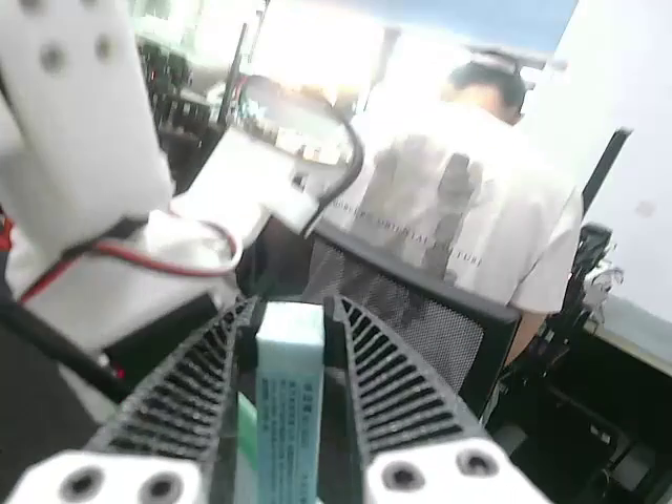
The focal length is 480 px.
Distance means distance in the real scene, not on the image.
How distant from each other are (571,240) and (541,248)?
62 mm

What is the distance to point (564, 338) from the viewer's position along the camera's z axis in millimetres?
1206

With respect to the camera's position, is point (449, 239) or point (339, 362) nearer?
point (339, 362)

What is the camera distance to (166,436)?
8.4 cm

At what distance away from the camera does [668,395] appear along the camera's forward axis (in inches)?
48.60

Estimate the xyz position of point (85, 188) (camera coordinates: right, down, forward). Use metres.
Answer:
(-0.057, -0.013, 0.112)

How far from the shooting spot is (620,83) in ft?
5.724

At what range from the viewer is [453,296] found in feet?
1.881

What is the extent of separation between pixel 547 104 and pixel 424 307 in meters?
1.608

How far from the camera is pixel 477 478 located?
7.5cm

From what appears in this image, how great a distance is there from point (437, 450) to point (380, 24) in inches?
98.65

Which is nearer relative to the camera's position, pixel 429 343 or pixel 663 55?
pixel 429 343

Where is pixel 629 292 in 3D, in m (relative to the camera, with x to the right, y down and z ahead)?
(1.079, 0.170, 1.724)

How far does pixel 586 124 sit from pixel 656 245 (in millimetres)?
508

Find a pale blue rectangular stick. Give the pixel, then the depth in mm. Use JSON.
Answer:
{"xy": [289, 411], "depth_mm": 124}

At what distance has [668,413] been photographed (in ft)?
4.050

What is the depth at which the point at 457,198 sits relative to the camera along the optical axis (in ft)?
2.551

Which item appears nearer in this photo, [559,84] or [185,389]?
[185,389]
